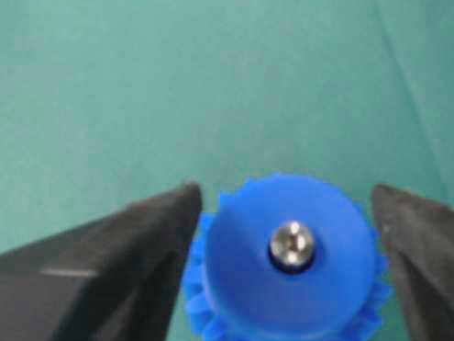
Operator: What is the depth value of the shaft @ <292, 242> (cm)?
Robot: 16.3
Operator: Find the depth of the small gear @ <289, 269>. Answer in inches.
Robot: 6.4
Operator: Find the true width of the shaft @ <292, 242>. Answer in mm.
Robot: 13
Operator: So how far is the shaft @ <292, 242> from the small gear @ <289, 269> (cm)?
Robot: 0.7
